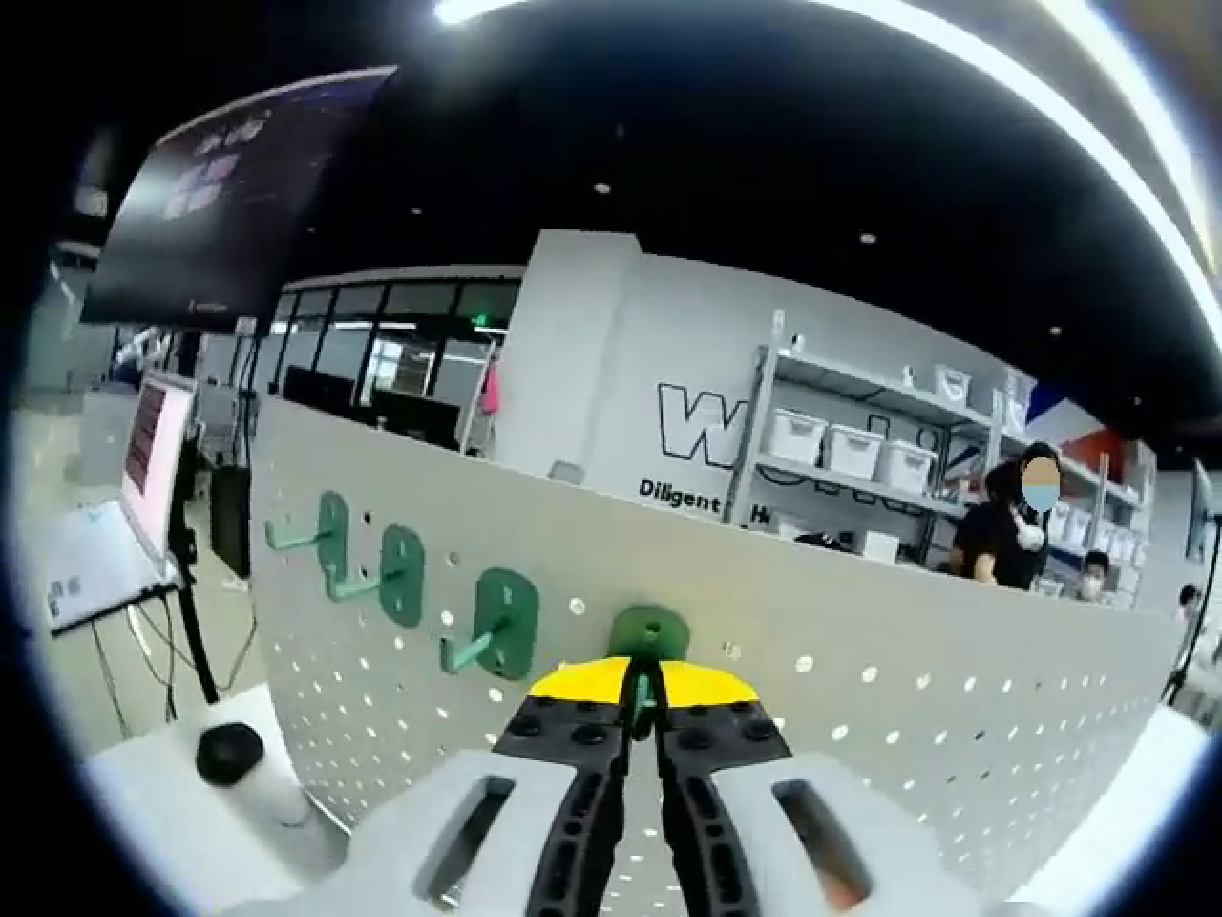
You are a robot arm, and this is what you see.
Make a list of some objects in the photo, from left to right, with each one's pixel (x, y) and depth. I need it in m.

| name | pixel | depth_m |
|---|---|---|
| large black monitor | [319, 390] | 1.934 |
| large black monitor | [424, 419] | 2.854 |
| white storage bin | [797, 436] | 1.919 |
| metal shelf | [810, 472] | 1.939 |
| metal shelf | [844, 381] | 2.044 |
| white storage bin | [852, 451] | 1.900 |
| white storage bin | [904, 467] | 1.875 |
| white storage bin | [949, 384] | 1.871 |

